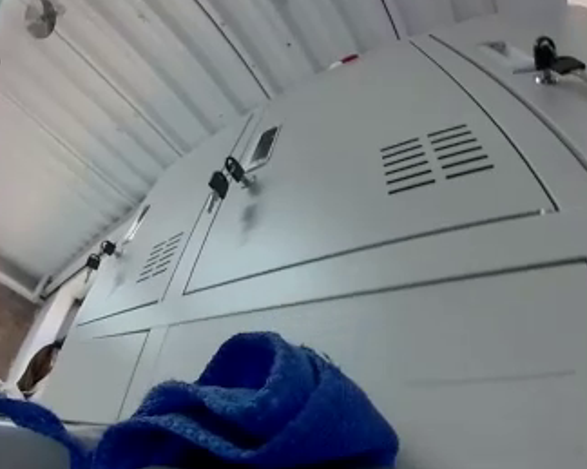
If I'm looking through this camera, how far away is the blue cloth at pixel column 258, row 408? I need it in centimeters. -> 6.3 cm.
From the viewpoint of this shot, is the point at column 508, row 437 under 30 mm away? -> No.
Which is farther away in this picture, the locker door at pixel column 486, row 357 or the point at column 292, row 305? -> The point at column 292, row 305.
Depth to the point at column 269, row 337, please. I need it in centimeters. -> 9.2 cm.
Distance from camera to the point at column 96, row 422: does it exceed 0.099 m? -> Yes.
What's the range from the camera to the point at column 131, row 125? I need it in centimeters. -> 166.7 cm.
